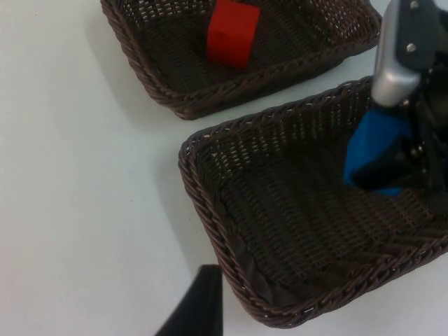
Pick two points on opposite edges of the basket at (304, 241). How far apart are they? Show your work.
Physical size ≈ 19.3 cm
Edge pixels: (273, 107), (358, 296)
Apparent size = √((358 − 273)² + (296 − 107)²) = 207 px
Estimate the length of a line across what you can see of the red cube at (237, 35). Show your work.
Physical size ≈ 4.9 cm
Edge pixels: (209, 28), (253, 39)
Apparent size = √((253 − 209)² + (39 − 28)²) = 45 px
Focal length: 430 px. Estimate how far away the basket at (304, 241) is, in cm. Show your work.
Distance = focal length × physical size ÷ apparent size = 430 × 19.3 ÷ 207 = 40.1 cm
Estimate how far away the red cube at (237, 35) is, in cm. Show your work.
Distance = focal length × physical size ÷ apparent size = 430 × 4.9 ÷ 45 = 46.8 cm
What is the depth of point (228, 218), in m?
0.420
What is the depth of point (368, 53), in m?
0.568
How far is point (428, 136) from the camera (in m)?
0.306
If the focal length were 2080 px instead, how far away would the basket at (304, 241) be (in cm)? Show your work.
Distance = focal length × physical size ÷ apparent size = 2080 × 19.3 ÷ 207 = 193.9 cm
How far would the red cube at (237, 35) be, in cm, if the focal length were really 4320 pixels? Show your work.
Distance = focal length × physical size ÷ apparent size = 4320 × 4.9 ÷ 45 = 470.4 cm
